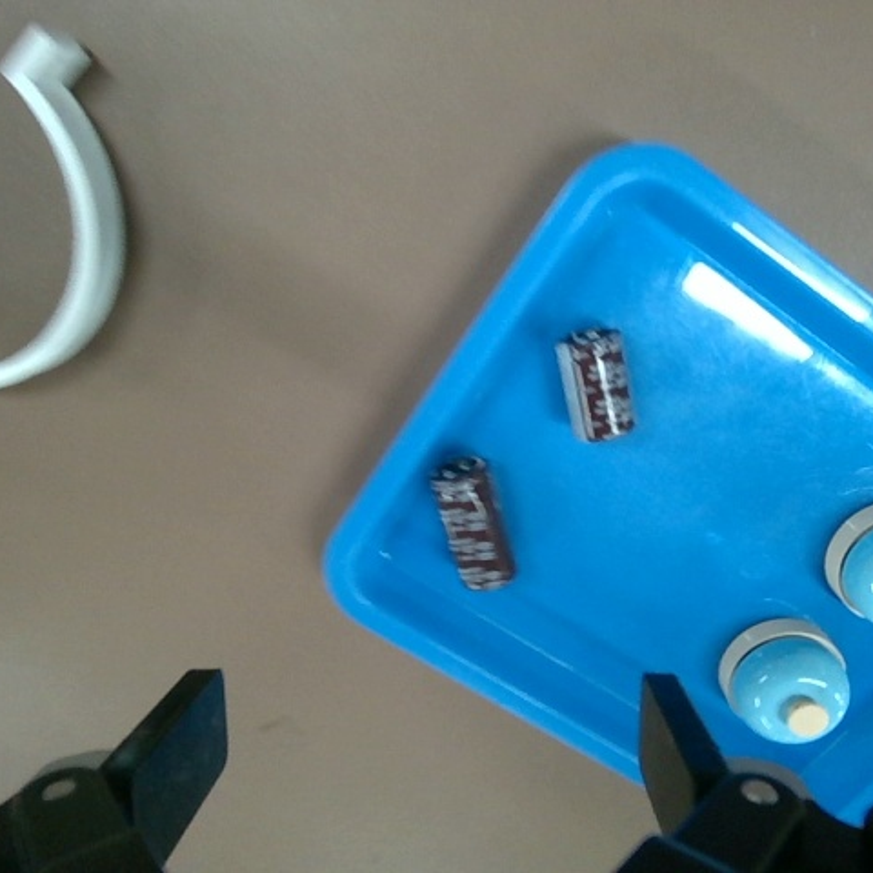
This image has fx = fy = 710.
Question: Could you tell me whether the capacitor at [461, 482] would fit into a gap 58 millimeters wide? (yes/no)
Answer: Yes

Question: what length is the capacitor at [461, 482]
Answer: 66 millimeters

